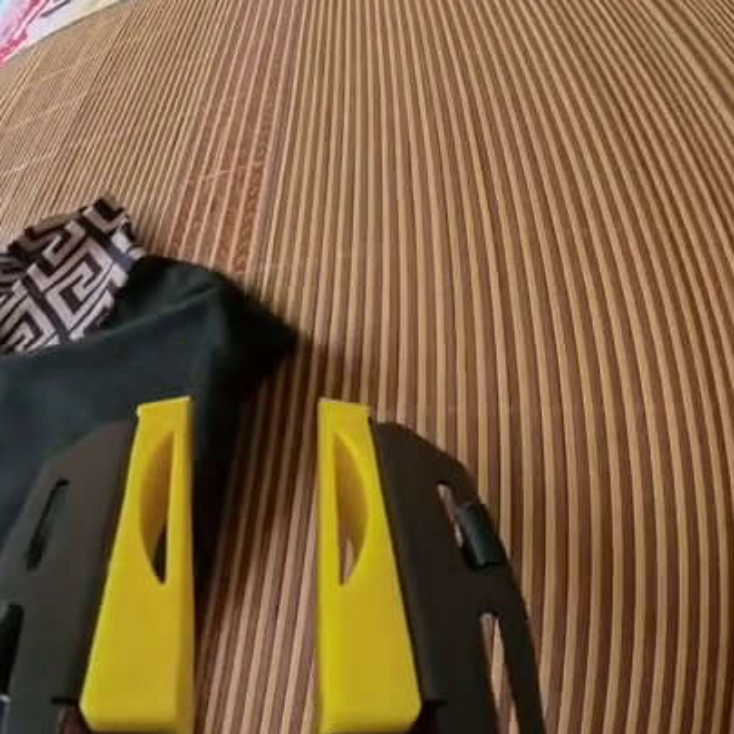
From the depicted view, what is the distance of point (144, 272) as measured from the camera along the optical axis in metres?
0.298

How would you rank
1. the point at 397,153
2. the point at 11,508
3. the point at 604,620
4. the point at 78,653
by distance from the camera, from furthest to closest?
the point at 397,153, the point at 11,508, the point at 604,620, the point at 78,653

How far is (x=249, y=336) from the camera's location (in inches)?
10.11

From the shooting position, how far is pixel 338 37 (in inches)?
15.34

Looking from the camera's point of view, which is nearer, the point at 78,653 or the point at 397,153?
the point at 78,653

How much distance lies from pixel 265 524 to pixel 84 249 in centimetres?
24.1

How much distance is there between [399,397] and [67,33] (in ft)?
2.575

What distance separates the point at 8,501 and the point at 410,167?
0.310 metres

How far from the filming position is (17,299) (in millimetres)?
305

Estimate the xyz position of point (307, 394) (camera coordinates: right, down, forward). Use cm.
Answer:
(-2.9, 1.3, 24.4)

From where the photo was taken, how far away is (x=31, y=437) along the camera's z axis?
0.810 ft

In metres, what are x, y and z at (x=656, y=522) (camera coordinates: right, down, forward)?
(0.121, 0.059, 0.187)

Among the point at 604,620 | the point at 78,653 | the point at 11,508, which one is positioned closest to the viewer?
the point at 78,653

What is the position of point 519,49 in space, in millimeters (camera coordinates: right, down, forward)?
(121, -230, 334)

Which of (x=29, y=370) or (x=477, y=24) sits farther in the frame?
(x=477, y=24)

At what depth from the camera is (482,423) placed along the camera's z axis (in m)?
0.221

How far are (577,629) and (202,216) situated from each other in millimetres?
316

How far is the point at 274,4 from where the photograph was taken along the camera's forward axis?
0.450 meters

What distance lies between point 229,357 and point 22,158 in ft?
1.378

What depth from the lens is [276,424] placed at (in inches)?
9.46

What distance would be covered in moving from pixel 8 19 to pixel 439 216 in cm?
121.1

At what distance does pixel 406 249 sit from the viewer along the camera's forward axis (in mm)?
272
